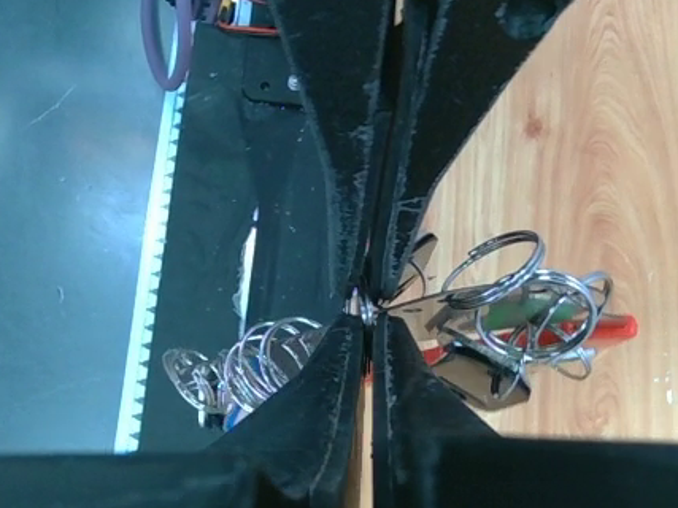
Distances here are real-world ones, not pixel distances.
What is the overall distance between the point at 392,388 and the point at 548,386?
14.04 inches

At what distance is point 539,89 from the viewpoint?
465 mm

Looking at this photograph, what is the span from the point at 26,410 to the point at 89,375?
0.041 metres

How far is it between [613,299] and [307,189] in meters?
0.213

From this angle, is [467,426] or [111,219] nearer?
[467,426]

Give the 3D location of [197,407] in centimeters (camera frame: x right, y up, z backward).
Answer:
(-8.3, -9.1, -40.8)

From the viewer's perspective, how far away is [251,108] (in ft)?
1.472

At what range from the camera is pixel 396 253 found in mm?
130

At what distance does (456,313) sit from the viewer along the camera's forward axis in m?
0.147

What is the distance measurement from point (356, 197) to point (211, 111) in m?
0.351

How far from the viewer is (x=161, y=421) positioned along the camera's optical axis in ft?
1.351

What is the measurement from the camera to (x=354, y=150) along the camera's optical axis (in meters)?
0.107

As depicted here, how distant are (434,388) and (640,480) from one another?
0.068 metres

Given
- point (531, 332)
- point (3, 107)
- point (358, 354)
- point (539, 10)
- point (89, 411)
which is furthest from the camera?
point (3, 107)

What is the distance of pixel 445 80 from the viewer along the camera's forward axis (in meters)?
0.095

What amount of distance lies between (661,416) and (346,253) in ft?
1.232

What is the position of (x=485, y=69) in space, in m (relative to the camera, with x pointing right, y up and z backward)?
(0.020, 0.025, -0.093)

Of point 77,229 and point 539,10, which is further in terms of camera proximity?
point 77,229

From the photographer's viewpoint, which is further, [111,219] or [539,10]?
[111,219]

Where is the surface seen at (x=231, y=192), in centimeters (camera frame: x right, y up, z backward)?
(-6.8, 3.9, -43.8)

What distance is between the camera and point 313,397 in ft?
0.319

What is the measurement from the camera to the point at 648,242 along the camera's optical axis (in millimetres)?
448

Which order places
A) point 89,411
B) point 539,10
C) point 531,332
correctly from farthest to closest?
point 89,411 → point 531,332 → point 539,10
